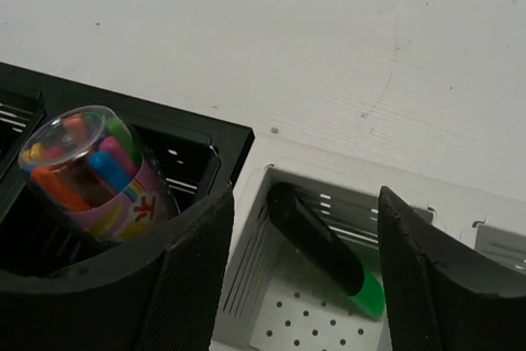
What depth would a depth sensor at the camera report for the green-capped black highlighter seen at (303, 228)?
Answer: 20.5 cm.
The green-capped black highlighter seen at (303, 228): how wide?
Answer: 1.8 cm.
